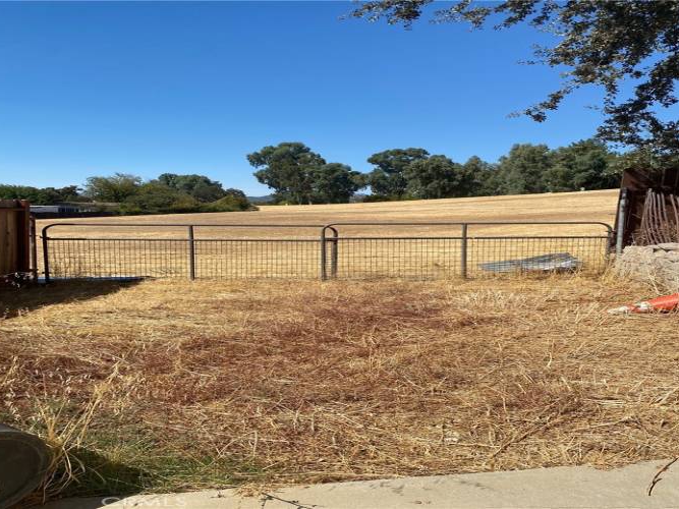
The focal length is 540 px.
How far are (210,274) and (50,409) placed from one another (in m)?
7.83

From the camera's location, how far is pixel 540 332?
5.58 meters

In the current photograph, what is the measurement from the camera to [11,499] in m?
2.47

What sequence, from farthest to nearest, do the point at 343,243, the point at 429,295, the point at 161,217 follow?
the point at 161,217 → the point at 343,243 → the point at 429,295

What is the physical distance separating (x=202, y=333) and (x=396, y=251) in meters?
11.6

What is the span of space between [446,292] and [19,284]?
697 cm

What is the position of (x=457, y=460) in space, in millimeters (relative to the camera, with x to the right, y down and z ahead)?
(655, 1143, 2973)

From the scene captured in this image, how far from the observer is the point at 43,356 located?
4.70 meters

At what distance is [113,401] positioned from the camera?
374cm

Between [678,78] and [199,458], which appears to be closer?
[199,458]

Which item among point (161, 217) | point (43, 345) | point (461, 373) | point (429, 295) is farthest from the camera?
point (161, 217)

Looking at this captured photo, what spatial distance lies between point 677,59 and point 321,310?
7.28m

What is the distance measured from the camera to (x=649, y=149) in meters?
10.2

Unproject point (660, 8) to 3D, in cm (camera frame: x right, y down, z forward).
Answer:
(478, -367, 796)

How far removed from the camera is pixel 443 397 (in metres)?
3.84

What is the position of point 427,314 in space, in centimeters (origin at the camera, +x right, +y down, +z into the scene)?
(107, 72, 652)

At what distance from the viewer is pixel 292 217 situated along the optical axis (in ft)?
163

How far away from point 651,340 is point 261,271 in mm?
8070

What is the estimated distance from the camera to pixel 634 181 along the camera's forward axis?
378 inches

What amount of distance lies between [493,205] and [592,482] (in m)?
47.9

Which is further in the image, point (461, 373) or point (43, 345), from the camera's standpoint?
point (43, 345)

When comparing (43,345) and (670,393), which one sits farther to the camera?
(43,345)

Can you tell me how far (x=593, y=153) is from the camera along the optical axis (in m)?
64.3
